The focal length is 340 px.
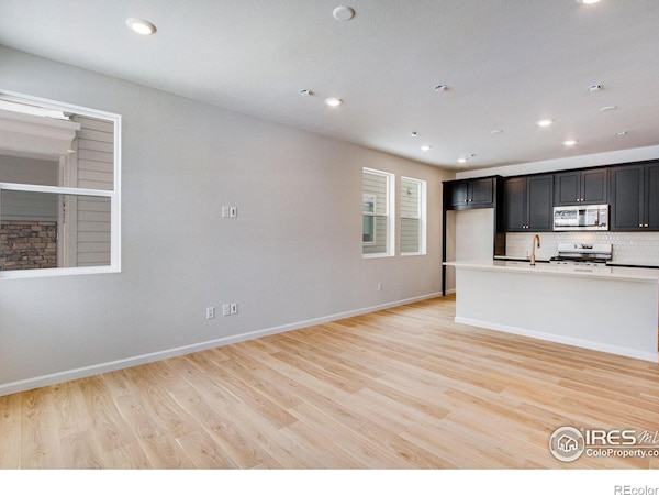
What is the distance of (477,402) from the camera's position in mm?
2591

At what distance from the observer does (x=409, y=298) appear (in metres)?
6.46

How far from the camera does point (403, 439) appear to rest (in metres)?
2.12

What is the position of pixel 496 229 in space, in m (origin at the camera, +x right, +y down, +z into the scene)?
(3.28, -0.35, 6.53)

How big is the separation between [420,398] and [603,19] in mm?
2966

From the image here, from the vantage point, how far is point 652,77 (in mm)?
3000

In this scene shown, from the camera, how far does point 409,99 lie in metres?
3.61

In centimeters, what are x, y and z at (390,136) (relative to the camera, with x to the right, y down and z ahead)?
(91, -164, 498)

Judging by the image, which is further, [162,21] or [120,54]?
[120,54]

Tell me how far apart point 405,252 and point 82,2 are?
579 cm

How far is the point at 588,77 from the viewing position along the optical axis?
9.94 feet

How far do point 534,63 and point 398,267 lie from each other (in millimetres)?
3947

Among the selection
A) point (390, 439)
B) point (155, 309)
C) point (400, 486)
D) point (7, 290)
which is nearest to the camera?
point (400, 486)

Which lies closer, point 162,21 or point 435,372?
point 162,21

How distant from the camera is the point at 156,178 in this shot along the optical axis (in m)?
3.44

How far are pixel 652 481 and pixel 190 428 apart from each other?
267cm

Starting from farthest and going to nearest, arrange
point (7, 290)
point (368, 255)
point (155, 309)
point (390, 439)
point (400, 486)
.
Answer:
point (368, 255), point (155, 309), point (7, 290), point (390, 439), point (400, 486)

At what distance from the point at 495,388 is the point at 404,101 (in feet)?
9.73

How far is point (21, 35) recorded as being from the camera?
8.34ft

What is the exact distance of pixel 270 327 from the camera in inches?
173

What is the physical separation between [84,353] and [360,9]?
360 cm

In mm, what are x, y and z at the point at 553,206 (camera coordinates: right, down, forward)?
(4011, -739, 5976)
